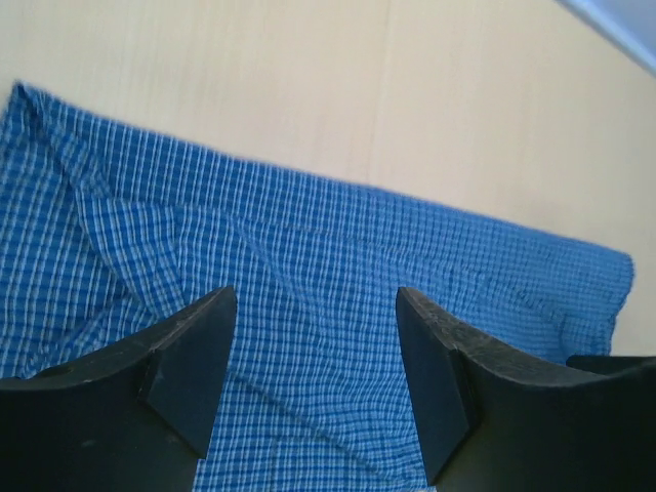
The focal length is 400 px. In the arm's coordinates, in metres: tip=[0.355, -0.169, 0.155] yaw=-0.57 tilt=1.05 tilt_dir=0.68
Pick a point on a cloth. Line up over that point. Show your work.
Cloth: pixel (128, 220)
Spot straight below the gripper: (225, 290)
Offset right in the image ≈ -0.059 m
Offset up in the image ≈ 0.043 m
Image right, in the arm's axes = (cos(yaw), sin(yaw)) = (cos(-0.57), sin(-0.57)) = (0.842, -0.540)
Image up, in the arm's axes = (-sin(yaw), cos(yaw)) = (0.540, 0.842)
Move = offset right × image right + offset up × image up = -0.059 × (0.842, -0.540) + 0.043 × (0.540, 0.842) = (-0.026, 0.068) m
Goal = tip + move = (0.355, -0.169) + (-0.026, 0.068) = (0.329, -0.101) m
Length of the move = √((-0.026)² + 0.068²) = 0.073 m
Lined up before the move (within 0.02 m)? 0.073 ≥ 0.02, so no
